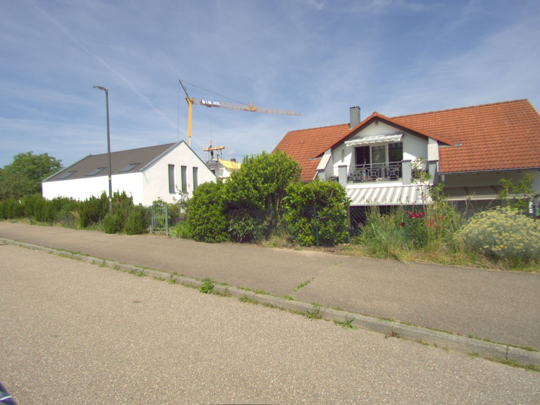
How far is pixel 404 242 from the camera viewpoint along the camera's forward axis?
7734 mm

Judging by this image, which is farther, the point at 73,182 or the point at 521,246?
the point at 73,182

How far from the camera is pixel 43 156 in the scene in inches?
1900

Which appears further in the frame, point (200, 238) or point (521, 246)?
point (200, 238)

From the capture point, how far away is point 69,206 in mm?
18496

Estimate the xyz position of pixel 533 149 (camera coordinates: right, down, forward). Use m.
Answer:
(10.33, -2.05, 14.11)

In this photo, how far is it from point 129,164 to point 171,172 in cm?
364

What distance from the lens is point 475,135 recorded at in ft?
54.2

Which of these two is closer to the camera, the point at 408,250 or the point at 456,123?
the point at 408,250

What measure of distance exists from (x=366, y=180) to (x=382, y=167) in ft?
3.13

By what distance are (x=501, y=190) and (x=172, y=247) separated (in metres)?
11.5

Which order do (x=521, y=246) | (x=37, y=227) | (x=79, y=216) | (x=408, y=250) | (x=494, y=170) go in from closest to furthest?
(x=521, y=246) → (x=408, y=250) → (x=494, y=170) → (x=79, y=216) → (x=37, y=227)

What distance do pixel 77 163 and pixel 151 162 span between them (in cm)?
1226

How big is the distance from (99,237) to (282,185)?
25.9ft

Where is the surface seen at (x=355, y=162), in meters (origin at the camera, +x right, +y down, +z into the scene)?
(4.57, -2.09, 18.58)

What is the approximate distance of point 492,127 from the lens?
16.7 metres

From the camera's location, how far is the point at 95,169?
2856 centimetres

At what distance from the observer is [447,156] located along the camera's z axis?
49.9ft

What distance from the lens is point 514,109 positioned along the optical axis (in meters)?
17.7

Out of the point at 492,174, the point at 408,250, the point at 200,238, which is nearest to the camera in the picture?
the point at 408,250

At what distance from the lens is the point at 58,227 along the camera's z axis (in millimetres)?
17767

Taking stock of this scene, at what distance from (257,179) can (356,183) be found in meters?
8.45

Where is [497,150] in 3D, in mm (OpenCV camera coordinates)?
(9382, -2086, 14691)
